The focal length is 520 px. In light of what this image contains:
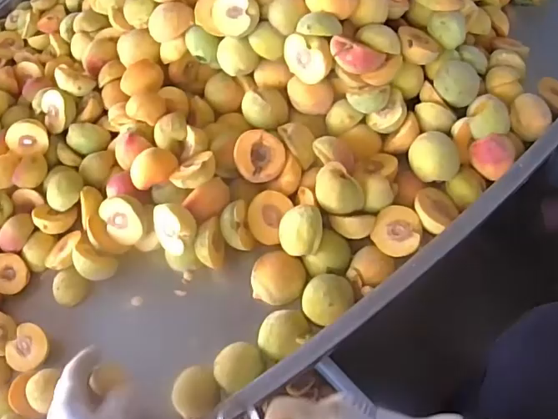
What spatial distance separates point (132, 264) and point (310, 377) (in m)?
0.306

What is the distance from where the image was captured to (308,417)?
32.7 centimetres

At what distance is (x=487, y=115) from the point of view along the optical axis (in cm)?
57.6

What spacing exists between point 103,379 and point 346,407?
10.62 inches

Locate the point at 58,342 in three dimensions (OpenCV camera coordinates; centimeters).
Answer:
(-27.9, 17.2, 60.1)

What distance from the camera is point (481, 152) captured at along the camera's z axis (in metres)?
0.577

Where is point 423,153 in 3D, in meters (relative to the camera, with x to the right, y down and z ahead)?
(0.174, -0.067, 0.593)

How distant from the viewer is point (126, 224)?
0.615 metres

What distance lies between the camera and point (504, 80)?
61.9cm

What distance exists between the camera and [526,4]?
77.0 cm

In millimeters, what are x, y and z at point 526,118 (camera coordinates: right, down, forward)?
(318, -115, 589)

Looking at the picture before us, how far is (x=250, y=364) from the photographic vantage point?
53.9 centimetres

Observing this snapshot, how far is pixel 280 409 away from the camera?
0.345m

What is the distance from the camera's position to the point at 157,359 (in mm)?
573
